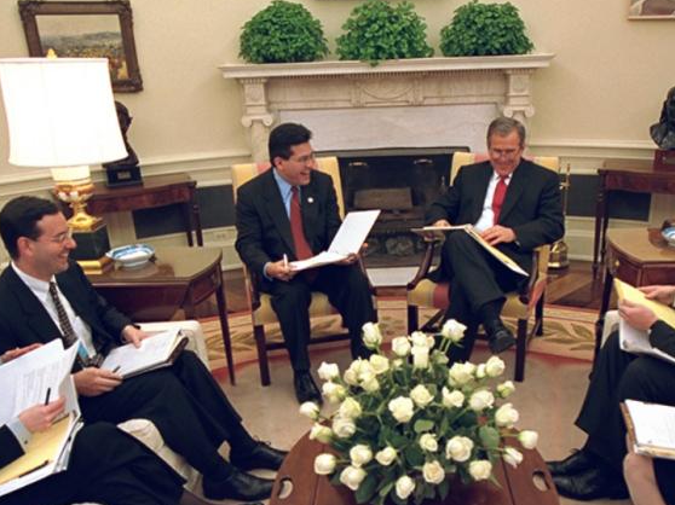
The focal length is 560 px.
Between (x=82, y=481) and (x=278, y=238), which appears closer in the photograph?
(x=82, y=481)

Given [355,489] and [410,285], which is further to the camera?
[410,285]

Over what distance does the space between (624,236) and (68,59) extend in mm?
2487

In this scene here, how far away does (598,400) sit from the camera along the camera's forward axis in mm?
1901

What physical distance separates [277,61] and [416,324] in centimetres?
210

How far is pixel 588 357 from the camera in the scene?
287cm

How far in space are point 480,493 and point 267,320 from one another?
57.0 inches

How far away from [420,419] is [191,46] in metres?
3.48

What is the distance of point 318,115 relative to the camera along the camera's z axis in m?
4.12

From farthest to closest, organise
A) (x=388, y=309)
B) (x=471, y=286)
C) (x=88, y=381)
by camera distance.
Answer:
(x=388, y=309), (x=471, y=286), (x=88, y=381)

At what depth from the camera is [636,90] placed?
3846 millimetres

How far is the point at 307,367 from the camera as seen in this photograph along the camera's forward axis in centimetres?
262

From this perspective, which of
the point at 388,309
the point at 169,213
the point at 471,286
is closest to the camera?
the point at 471,286

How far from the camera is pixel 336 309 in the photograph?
2670 millimetres

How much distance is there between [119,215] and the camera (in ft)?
13.5

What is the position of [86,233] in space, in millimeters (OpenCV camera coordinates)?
(-1094, -82, 2455)

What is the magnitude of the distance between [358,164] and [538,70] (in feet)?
4.79

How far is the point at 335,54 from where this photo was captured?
403 cm

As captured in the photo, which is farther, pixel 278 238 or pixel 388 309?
pixel 388 309

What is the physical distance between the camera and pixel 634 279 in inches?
90.8

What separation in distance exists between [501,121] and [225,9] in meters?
2.31

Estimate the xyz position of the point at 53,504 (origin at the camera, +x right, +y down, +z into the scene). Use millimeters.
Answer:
(-741, 659, 1485)

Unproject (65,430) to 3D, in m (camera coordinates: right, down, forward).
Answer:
(-0.74, 0.49, 1.54)
